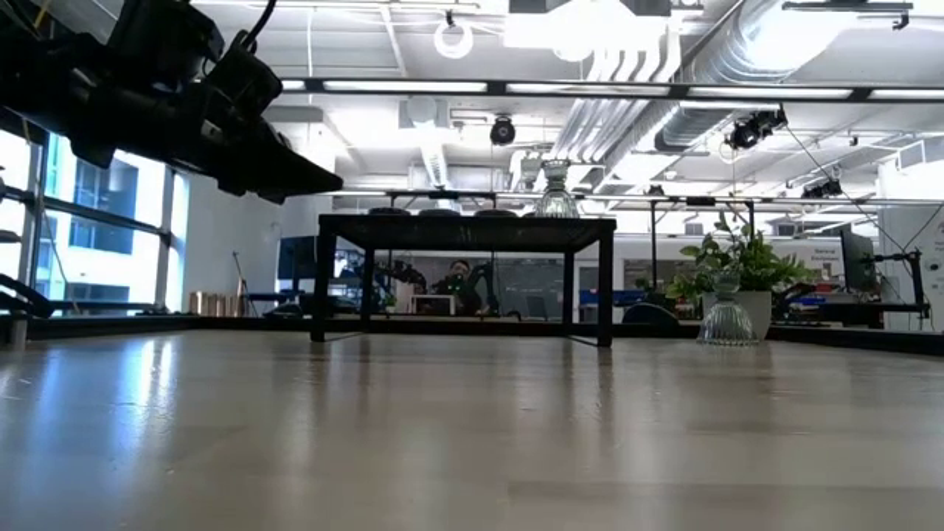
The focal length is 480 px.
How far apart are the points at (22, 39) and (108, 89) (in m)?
0.07
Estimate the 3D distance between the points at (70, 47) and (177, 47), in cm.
7.3
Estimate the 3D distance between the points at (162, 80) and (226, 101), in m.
0.11
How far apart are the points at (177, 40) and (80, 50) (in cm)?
6.9
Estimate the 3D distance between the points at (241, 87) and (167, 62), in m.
0.07
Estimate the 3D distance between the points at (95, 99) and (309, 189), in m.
0.18
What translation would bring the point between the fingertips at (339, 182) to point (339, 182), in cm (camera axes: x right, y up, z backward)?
0.1, -0.1, 0.4
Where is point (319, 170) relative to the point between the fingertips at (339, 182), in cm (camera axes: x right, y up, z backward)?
-1.5, 0.8, 0.9
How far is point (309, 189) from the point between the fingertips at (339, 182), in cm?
2.7
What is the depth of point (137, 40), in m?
0.39
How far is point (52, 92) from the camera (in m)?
0.38
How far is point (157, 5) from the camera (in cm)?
39.8
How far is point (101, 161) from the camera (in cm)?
41.3
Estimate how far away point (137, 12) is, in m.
0.40
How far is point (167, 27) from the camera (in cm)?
40.0
